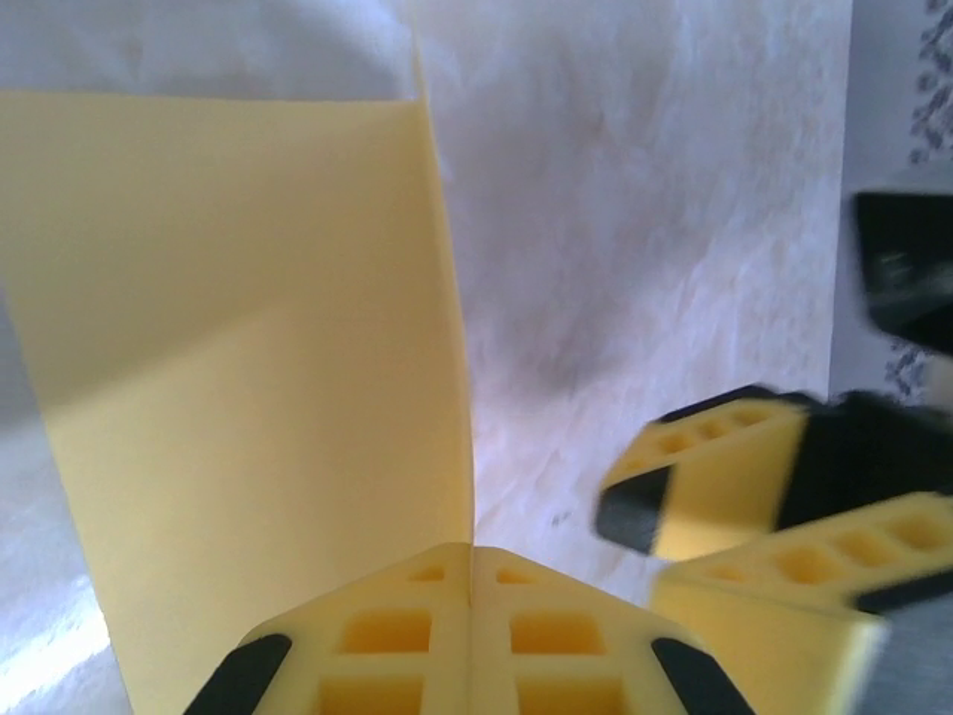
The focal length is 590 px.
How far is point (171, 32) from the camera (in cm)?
11.1
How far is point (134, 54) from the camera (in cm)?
10.7
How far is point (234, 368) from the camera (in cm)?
13.0
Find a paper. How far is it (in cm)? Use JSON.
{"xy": [230, 286], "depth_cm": 12.7}
